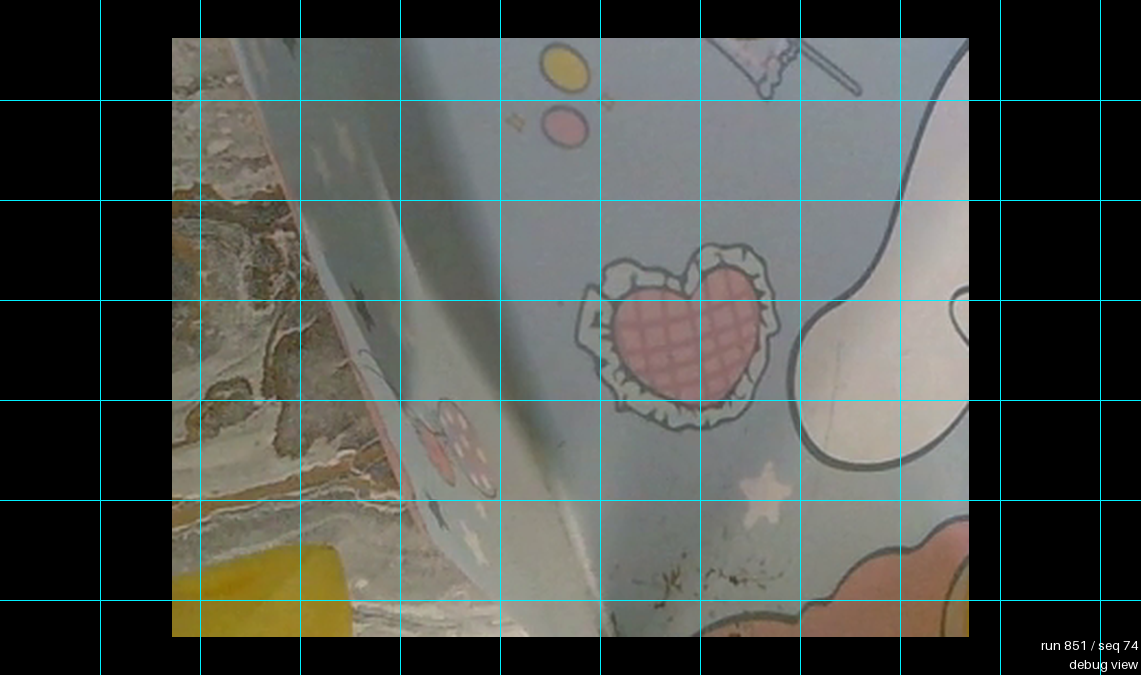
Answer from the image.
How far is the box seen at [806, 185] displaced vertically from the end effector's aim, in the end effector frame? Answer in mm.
46mm up.
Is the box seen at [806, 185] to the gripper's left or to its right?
Right.
